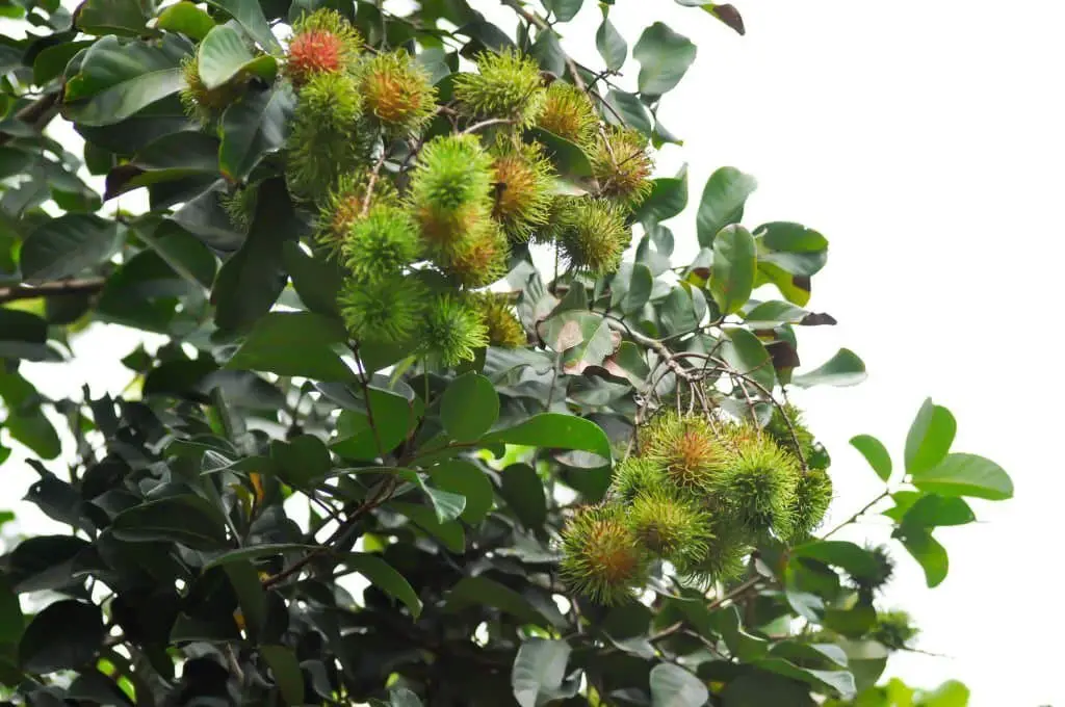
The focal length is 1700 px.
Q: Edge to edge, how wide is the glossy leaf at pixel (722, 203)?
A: around 36 millimetres
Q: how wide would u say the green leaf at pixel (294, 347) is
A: around 38 millimetres
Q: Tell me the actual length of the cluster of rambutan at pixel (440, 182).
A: around 271 millimetres
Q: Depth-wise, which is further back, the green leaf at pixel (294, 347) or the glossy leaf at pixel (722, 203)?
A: the glossy leaf
